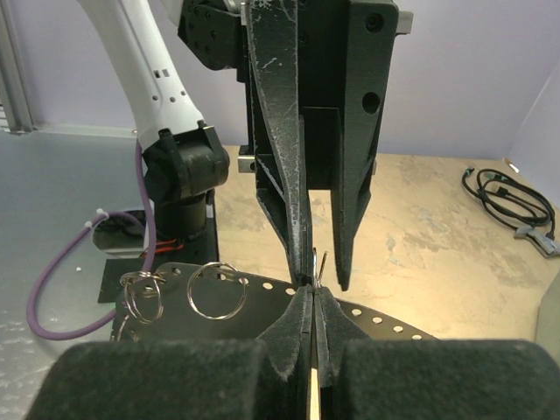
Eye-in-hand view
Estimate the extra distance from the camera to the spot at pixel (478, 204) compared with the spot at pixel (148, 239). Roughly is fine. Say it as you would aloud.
Two hundred sixty-one millimetres
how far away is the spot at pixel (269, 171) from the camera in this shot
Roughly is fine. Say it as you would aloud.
One hundred ninety-seven millimetres
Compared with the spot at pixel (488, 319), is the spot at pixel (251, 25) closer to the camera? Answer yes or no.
Yes
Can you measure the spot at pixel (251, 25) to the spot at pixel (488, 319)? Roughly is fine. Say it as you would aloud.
Four hundred seventy-nine millimetres
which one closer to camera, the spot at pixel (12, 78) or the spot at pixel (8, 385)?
The spot at pixel (8, 385)
